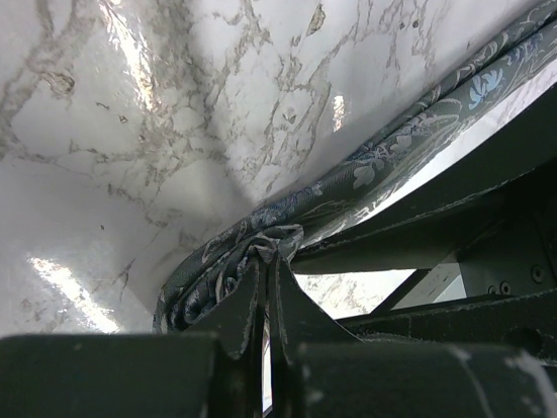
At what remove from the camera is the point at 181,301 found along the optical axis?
141mm

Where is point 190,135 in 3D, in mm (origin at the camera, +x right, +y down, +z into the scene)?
(-24, -21, 110)

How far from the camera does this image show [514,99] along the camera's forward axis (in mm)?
271

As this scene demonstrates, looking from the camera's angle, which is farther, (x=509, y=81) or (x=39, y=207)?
(x=509, y=81)

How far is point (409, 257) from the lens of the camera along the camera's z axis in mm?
162

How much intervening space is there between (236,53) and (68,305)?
0.283ft

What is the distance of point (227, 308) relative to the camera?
3.65 inches

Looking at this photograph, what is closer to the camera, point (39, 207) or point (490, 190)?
point (39, 207)

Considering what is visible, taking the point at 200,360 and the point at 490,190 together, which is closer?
the point at 200,360

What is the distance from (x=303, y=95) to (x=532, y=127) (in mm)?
69

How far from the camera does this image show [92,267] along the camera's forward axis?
11.3 centimetres

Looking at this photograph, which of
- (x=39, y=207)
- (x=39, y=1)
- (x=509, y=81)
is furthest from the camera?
(x=509, y=81)

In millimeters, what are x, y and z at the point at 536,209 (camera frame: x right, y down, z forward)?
(85, 0, 132)

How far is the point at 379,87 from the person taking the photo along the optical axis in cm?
16.1

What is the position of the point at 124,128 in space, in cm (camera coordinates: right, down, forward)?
(-3.7, -2.0, 9.6)

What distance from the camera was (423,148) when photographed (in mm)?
189

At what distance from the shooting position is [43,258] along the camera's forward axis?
100 millimetres

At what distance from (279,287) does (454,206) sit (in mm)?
64

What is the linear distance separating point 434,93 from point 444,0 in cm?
4.4

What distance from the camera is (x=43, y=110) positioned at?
81 mm

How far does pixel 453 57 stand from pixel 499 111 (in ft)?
0.343

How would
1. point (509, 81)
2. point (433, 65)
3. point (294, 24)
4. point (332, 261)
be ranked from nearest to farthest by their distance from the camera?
point (294, 24) → point (332, 261) → point (433, 65) → point (509, 81)
